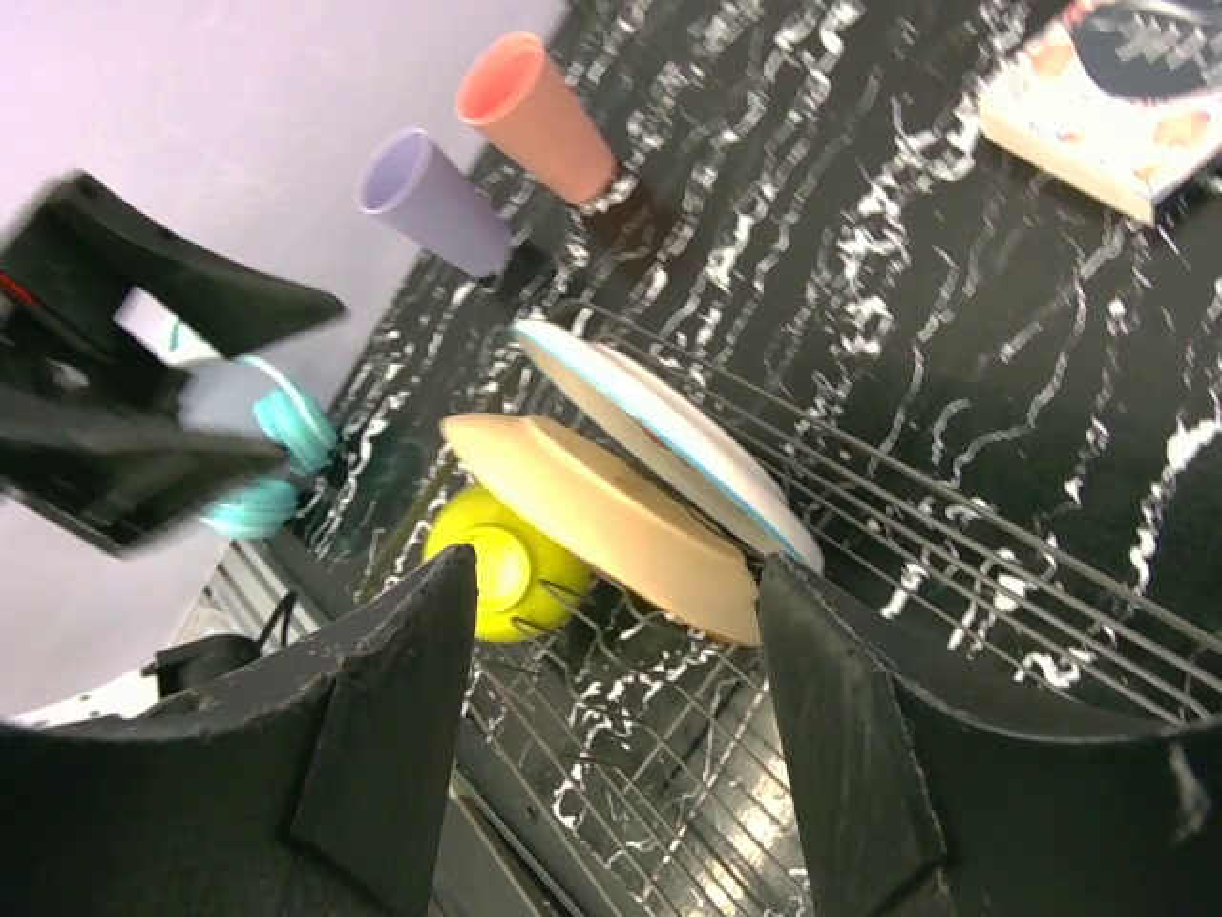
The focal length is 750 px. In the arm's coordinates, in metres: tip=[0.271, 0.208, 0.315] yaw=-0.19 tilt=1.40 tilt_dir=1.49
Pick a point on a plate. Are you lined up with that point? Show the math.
Plate: pixel (680, 447)
Where the gripper would land if lowered straight down: (947, 742)
Gap right in the picture ≈ -0.040 m
Gap up in the picture ≈ 0.092 m
Picture right, in the arm's axes = (cos(yaw), sin(yaw)) = (cos(-0.19), sin(-0.19)) = (0.982, -0.189)
Picture up, in the arm's axes = (-sin(yaw), cos(yaw)) = (0.189, 0.982)
Move = gap right × picture right + gap up × picture up = -0.040 × (0.982, -0.189) + 0.092 × (0.189, 0.982) = (-0.022, 0.098) m
Target = tip + move = (0.271, 0.208) + (-0.022, 0.098) = (0.249, 0.306) m
Distance to move = √((-0.022)² + 0.098²) = 0.100 m
Lined up (within 0.02 m)? 0.100 ≥ 0.02, so no
